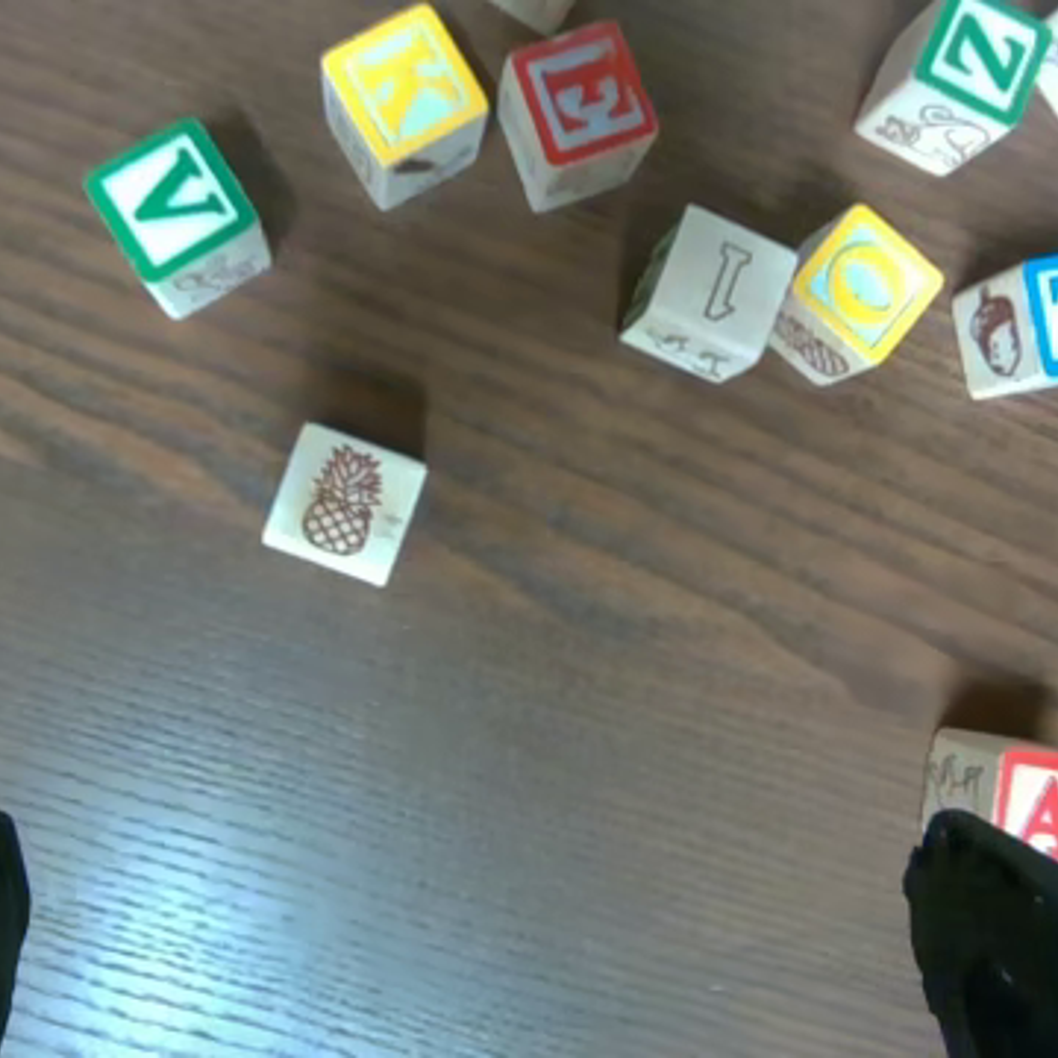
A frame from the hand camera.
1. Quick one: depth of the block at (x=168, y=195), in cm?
Approximately 21.5 cm.
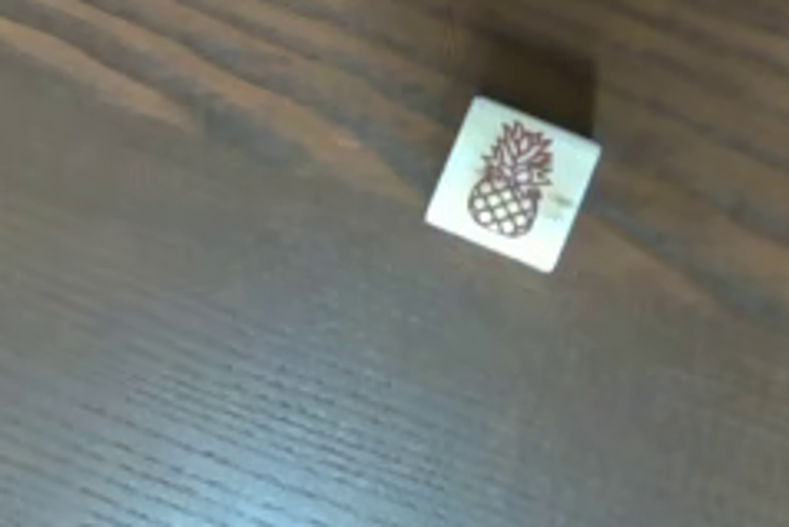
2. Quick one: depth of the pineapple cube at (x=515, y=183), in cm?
Approximately 23.3 cm.
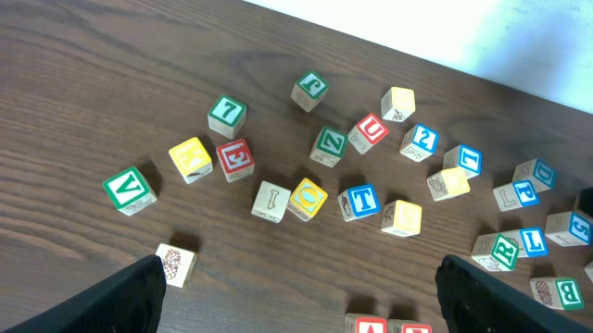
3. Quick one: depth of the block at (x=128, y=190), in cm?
Approximately 26.4 cm.
